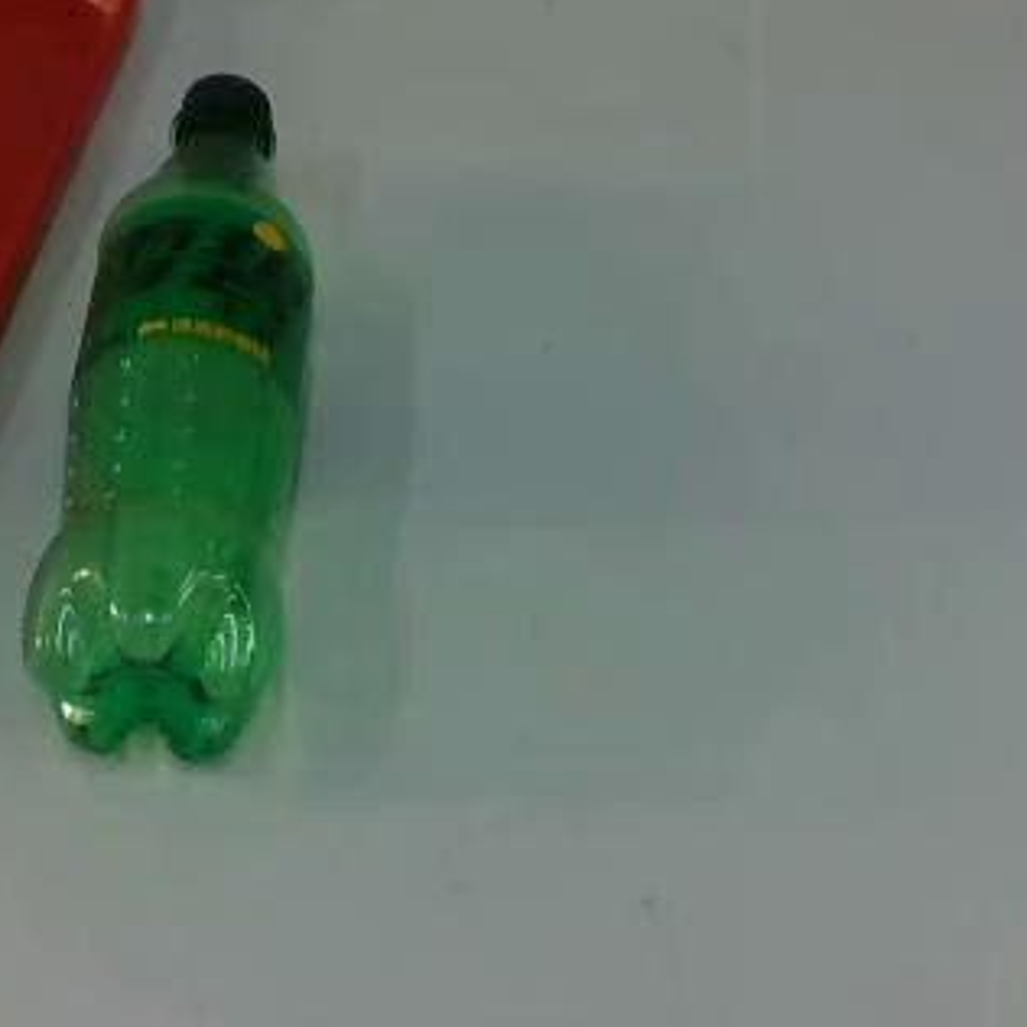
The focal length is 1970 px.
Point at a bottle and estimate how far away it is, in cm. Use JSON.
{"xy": [154, 606], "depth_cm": 46.2}
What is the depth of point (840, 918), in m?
0.458
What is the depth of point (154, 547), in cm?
47.0
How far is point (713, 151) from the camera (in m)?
0.650
